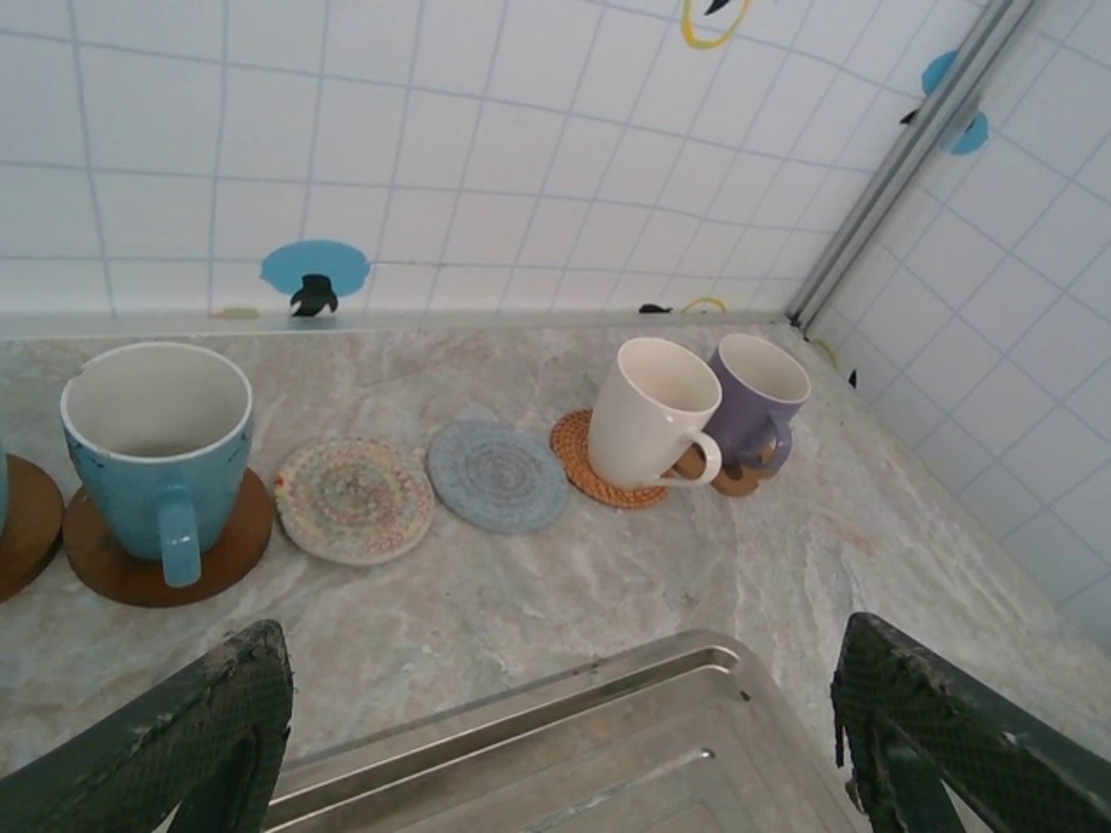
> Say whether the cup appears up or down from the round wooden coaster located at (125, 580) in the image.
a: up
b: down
a
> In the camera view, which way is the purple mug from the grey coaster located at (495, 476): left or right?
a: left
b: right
b
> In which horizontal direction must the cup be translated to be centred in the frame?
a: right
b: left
a
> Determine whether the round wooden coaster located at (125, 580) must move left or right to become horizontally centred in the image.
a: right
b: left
a
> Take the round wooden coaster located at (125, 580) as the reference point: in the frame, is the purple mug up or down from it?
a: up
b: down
a
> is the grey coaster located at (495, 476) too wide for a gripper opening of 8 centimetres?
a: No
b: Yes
b
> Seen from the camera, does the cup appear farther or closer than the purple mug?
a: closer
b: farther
a
